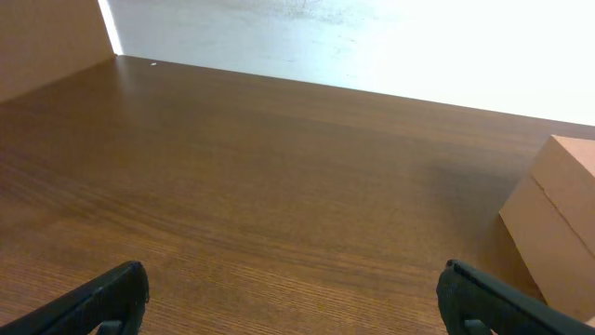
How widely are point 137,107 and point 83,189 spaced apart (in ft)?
0.640

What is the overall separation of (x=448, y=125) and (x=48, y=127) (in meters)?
0.598

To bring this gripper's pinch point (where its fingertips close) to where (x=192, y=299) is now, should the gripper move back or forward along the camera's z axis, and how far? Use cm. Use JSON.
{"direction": "forward", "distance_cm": 13.7}

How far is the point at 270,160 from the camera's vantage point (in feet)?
1.261

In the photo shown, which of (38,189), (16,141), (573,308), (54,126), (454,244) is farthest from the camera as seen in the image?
(54,126)

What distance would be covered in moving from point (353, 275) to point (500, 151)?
13.05 inches

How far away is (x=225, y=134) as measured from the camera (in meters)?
0.427

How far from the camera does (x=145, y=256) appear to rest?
10.20 inches

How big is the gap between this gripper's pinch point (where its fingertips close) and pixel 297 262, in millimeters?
176

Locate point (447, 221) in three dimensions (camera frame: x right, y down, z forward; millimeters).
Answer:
(158, 56, 318)

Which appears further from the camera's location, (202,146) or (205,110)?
(205,110)

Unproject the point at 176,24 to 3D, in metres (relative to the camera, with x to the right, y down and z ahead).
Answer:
(-0.245, -0.288, 0.600)

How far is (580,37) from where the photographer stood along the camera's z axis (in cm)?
45.5

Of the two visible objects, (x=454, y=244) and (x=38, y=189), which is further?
(x=38, y=189)

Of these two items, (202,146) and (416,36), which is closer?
(202,146)

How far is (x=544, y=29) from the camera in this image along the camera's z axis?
0.460m

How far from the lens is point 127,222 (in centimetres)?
28.8

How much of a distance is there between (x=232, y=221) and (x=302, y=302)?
10.6 centimetres

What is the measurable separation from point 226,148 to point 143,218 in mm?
141

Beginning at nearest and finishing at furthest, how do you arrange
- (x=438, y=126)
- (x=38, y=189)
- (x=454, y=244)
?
1. (x=454, y=244)
2. (x=38, y=189)
3. (x=438, y=126)

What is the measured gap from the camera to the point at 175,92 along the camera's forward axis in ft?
1.727

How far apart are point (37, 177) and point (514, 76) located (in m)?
0.699

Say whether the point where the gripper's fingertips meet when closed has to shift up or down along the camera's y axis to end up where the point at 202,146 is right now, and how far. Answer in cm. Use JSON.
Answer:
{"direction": "up", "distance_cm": 6.3}

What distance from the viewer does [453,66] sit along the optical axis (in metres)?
0.522

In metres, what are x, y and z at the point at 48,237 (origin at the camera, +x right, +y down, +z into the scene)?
(-0.224, 0.062, 0.268)

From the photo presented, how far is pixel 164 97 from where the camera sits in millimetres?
510

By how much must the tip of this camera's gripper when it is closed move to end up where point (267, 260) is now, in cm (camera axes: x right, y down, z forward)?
(-2.7, 4.7, 17.0)
